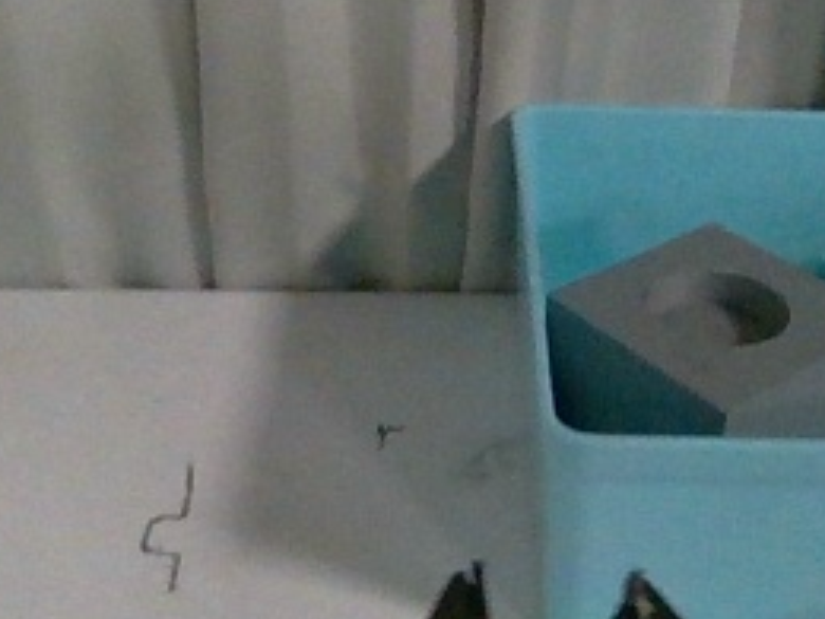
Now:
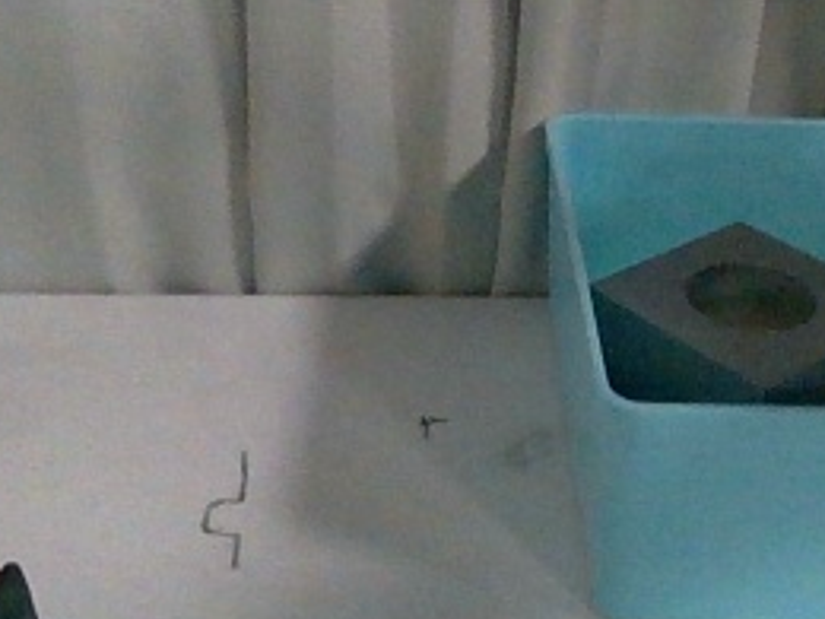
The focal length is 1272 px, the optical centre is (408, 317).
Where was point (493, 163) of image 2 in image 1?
[459, 155]
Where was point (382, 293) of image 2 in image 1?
[345, 289]
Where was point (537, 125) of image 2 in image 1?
[504, 116]
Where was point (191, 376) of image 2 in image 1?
[141, 380]
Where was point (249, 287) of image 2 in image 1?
[207, 282]
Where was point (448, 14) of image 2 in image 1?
[408, 2]
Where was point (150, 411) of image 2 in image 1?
[96, 417]
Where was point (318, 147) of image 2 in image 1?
[275, 141]
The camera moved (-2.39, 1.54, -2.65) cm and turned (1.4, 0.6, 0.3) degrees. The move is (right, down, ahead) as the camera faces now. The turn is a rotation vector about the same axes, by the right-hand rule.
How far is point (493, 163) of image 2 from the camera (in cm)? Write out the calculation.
Match in image 1: (459, 155)
Lens distortion: small
Without the rotation = (459, 155) rotated by (-1.4, -0.6, -0.3) degrees = (445, 186)
Shift in x = 445 - 493 = -48 px
Pixels from centre = 445 - 408 = 37 px
Depth = (focal length * move right - pixels from centre * move ahead) / shift = (1272 * (-2.39) - 37 * (-2.65)) / (-48) = (-3040.08 - (-98.05)) / (-48) = -2942.03 / (-48) = 61.3 cm
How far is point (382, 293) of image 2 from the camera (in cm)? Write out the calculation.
Match in image 1: (345, 289)
Lens distortion: small
Without the rotation = (345, 289) rotated by (-1.4, -0.6, -0.3) degrees = (332, 320)
Shift in x = 332 - 382 = -50 px
Pixels from centre = 332 - 408 = -76 px
Depth = (focal length * move right - pixels from centre * move ahead) / shift = (1272 * (-2.39) - (-76) * (-2.65)) / (-50) = (-3040.08 - 201.4) / (-50) = -3241.48 / (-50) = 64.8 cm
